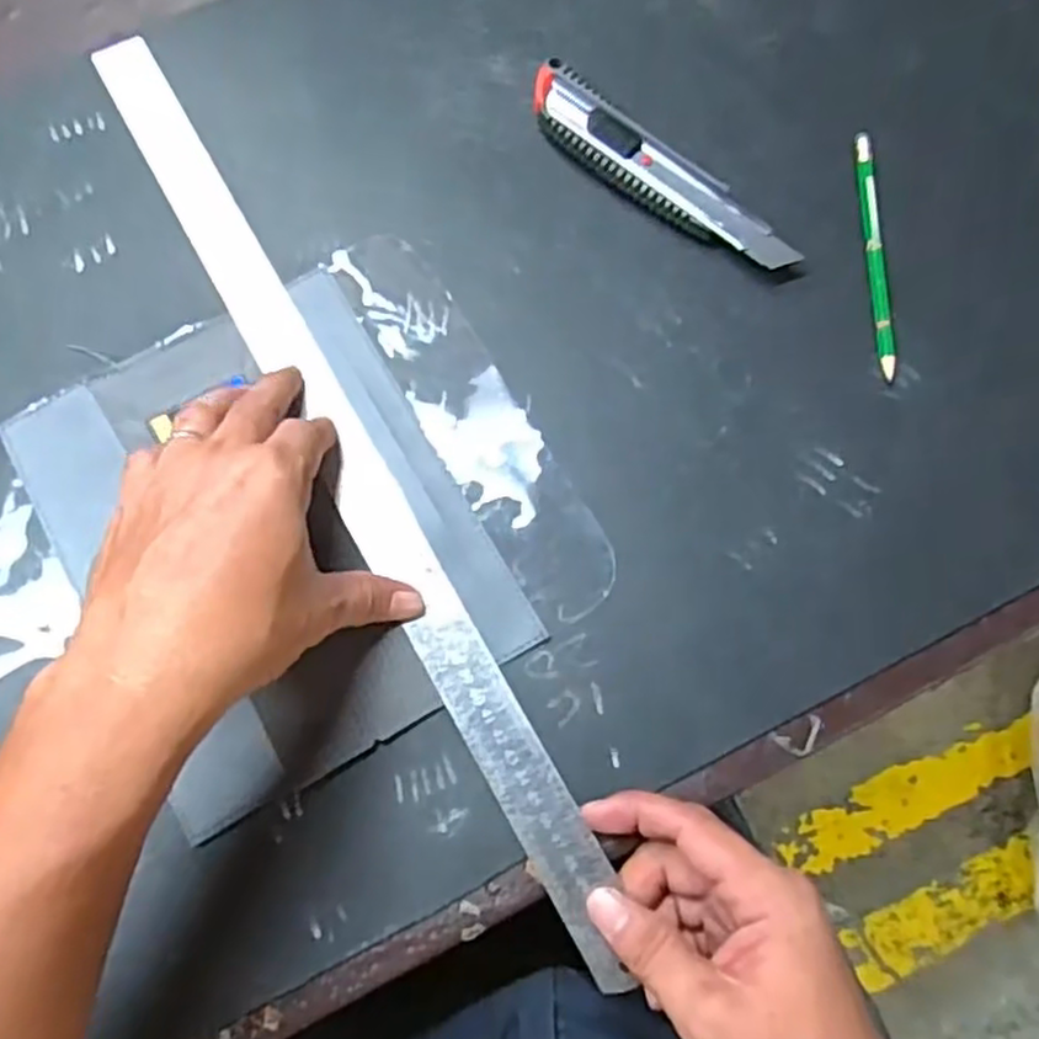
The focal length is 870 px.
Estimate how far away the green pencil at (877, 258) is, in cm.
44.3
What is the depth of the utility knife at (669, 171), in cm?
45.1
